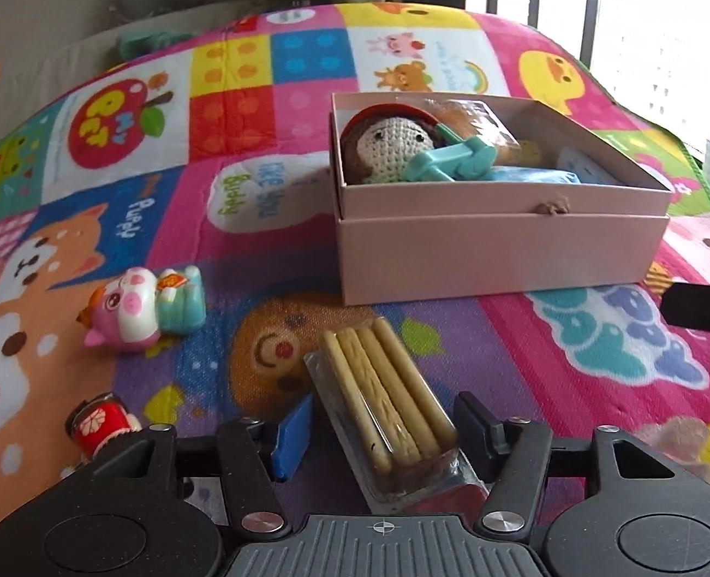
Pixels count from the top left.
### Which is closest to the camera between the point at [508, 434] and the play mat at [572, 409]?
the point at [508, 434]

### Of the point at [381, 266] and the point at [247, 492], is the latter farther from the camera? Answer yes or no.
no

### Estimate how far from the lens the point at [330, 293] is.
0.224 m

